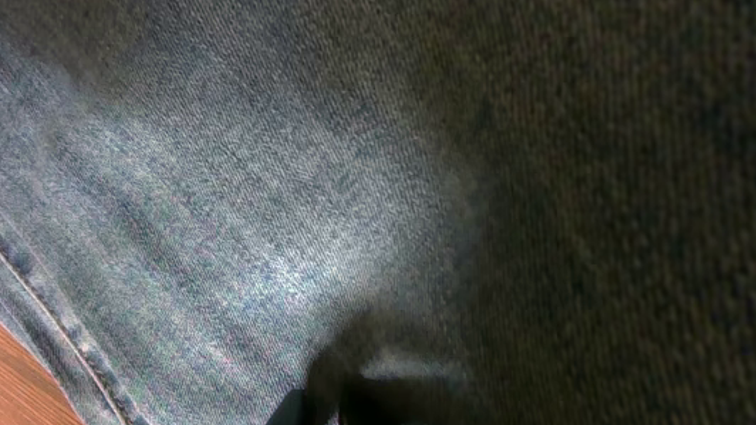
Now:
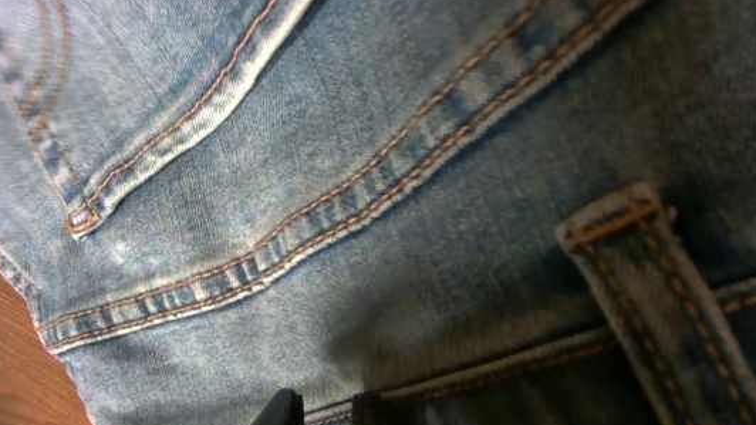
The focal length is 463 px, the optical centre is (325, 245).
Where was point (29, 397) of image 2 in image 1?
out of view
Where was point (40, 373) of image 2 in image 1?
out of view
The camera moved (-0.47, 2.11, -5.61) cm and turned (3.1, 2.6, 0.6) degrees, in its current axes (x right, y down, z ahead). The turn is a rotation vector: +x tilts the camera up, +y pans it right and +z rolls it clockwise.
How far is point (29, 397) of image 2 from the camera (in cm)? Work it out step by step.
In image 1: out of view, so can't triangulate
Depth ~ 29.1 cm
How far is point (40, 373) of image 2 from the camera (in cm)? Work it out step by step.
In image 1: out of view, so can't triangulate
Depth ~ 27.4 cm
